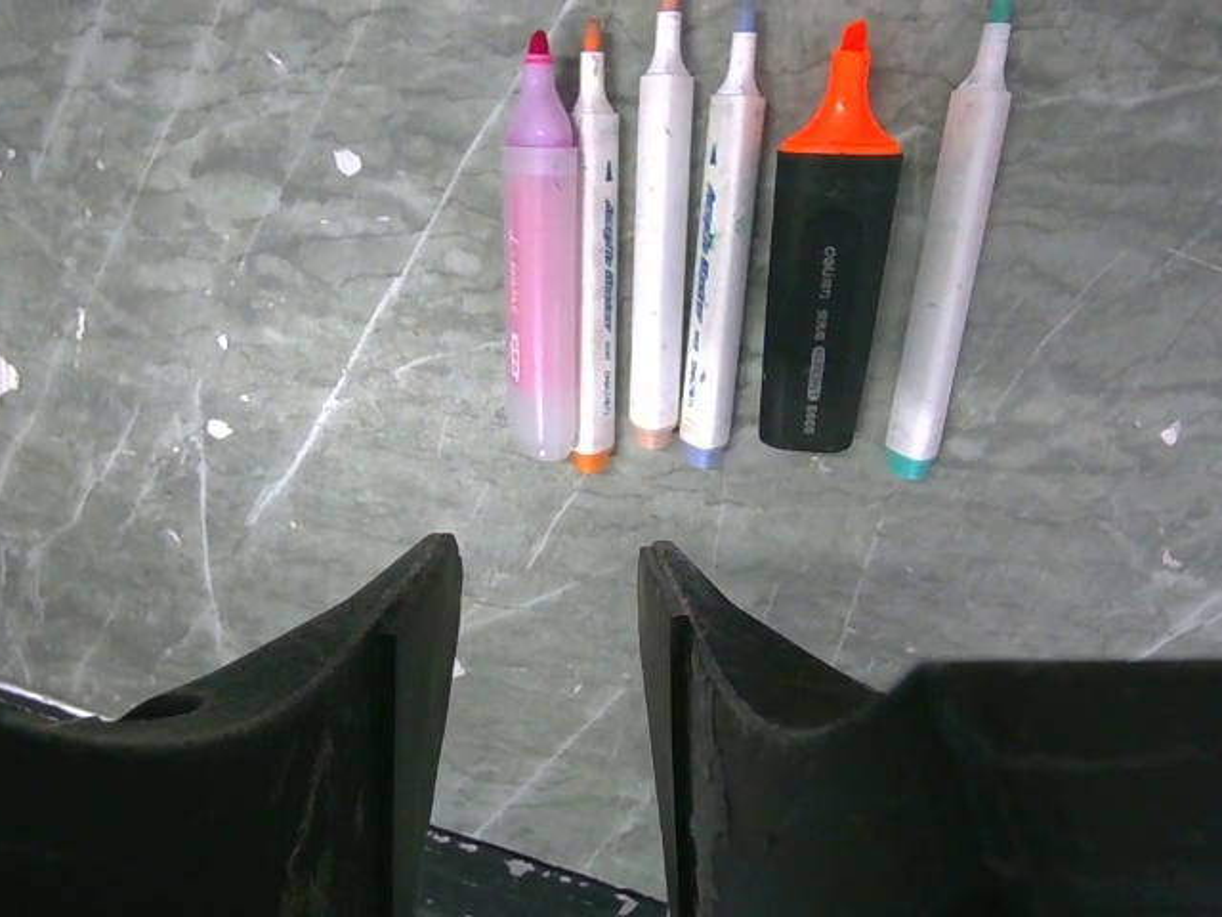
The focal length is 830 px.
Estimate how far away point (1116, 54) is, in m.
0.179
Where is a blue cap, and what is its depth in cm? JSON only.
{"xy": [911, 469], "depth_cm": 21.0}
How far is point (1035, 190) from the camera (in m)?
0.192
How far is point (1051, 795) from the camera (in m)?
0.031
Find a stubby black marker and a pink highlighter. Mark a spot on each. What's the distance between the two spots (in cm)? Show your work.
Stubby black marker: at (837, 176), depth ≈ 18.4 cm
Pink highlighter: at (539, 144), depth ≈ 19.1 cm
Offset in the image plane ≈ 6.7 cm
Depth offset = 19.1 − 18.4 = 0.7 cm
Total distance = √(offset in the image plane² + depth offset²) = √(6.7² + 0.7²) = 6.7 cm
